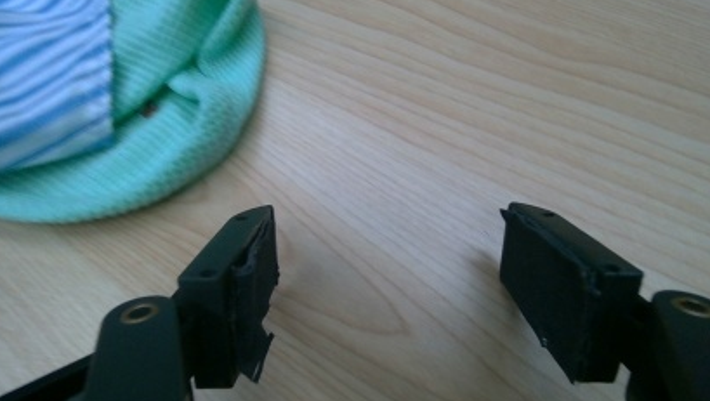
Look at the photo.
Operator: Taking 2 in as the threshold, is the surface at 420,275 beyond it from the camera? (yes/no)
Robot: Yes.
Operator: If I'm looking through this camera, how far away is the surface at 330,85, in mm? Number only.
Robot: 145
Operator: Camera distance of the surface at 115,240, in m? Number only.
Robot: 0.119
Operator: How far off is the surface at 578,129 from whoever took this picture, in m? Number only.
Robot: 0.130
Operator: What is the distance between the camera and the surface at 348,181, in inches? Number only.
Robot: 4.9
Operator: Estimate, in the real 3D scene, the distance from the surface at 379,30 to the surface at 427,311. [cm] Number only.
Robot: 11.7
